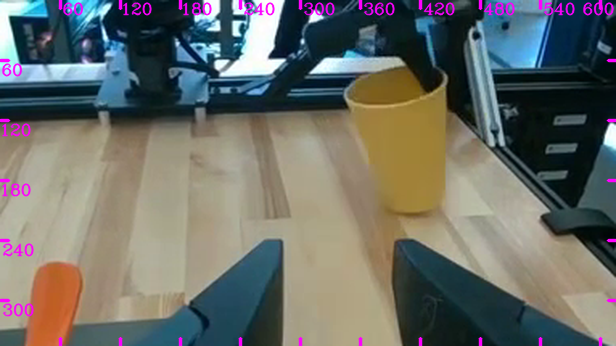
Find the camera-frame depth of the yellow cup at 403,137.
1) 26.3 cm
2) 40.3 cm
2
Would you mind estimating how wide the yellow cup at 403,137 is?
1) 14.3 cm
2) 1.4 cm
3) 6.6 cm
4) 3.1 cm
3
